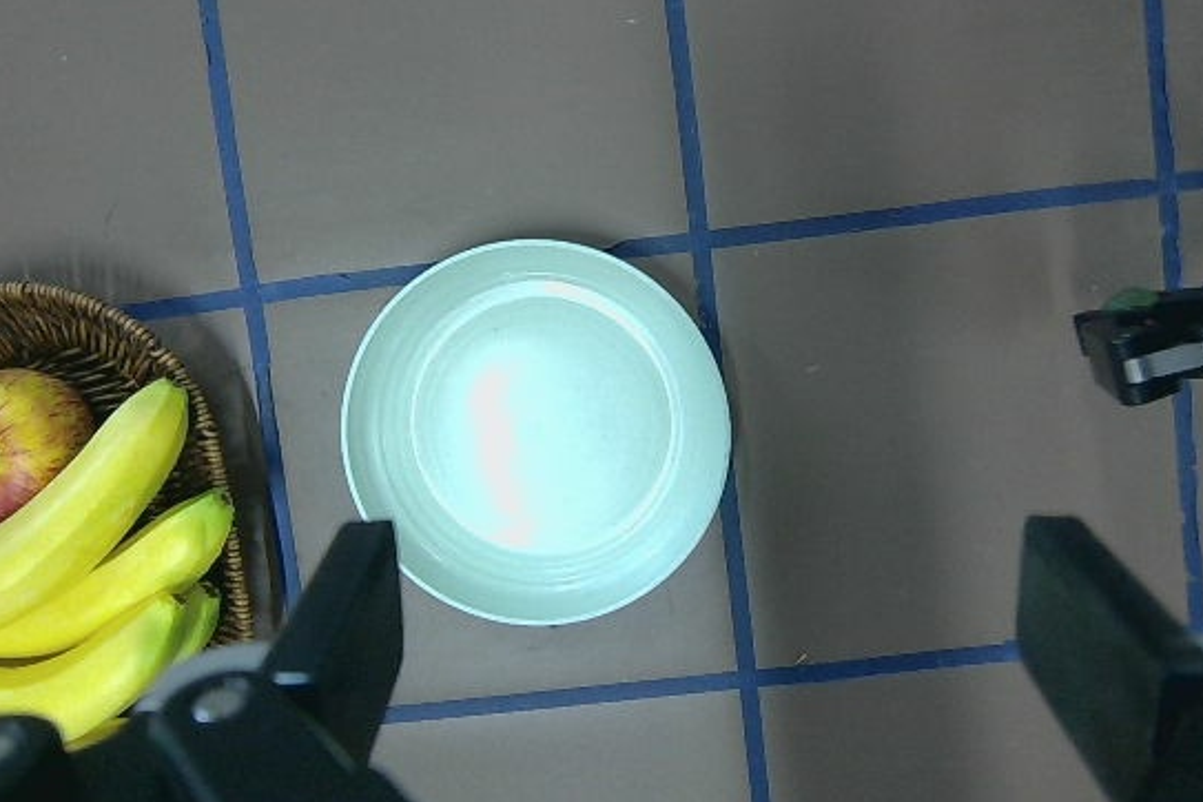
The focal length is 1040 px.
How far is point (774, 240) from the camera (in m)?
0.533
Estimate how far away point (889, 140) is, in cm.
52.7
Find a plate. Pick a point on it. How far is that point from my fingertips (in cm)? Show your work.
Where the fingertips would meet: at (708, 540), depth ≈ 15.9 cm
Plate: at (535, 408), depth ≈ 53.7 cm
Forward = object depth − fingertip depth = 53.7 − 15.9 = 37.8 cm
Right of the fingertips ≈ -6.2 cm
Down from the fingertips ≈ 2.4 cm
Distance = √(forward² + right² + down²) = √(37.8² + (-6.2)² + 2.4²) = 38.4 cm
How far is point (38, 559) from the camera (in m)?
0.467
